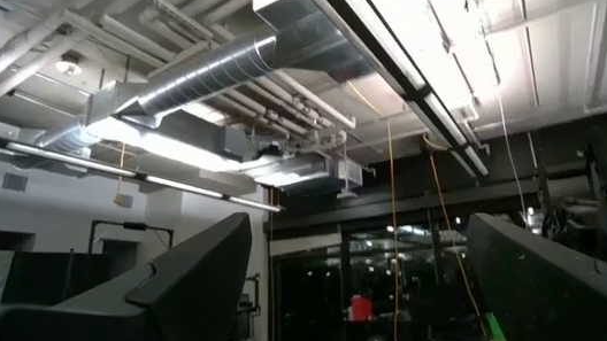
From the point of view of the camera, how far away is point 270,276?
5.777 meters

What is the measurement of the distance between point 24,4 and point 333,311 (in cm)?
456.7

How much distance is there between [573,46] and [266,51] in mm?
2839

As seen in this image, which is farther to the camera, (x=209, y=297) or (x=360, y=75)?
(x=360, y=75)

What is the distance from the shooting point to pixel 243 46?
8.371 ft

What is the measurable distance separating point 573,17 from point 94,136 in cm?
441.9

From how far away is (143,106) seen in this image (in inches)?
127.18

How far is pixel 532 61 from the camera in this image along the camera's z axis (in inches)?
133.75

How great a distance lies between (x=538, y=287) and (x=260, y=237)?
19.000ft

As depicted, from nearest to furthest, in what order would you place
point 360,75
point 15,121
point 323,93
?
point 360,75
point 323,93
point 15,121

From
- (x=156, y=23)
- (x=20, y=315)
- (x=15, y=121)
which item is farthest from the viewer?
(x=15, y=121)

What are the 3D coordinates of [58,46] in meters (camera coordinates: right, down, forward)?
(-1.907, -0.969, 3.008)

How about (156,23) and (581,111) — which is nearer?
(156,23)

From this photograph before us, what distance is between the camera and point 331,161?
196.75 inches

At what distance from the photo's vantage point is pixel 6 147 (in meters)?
3.590

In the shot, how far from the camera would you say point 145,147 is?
385.9 cm

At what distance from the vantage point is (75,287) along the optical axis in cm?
393.8

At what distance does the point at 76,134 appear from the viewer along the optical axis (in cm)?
376.2

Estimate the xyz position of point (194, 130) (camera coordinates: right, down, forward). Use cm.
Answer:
(-111.2, -41.6, 391.9)

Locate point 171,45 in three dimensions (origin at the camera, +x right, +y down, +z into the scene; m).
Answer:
(-1.090, -1.045, 3.163)

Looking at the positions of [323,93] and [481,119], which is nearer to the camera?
[323,93]

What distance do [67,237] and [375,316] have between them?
3.970 m

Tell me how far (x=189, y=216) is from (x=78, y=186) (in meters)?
1.429
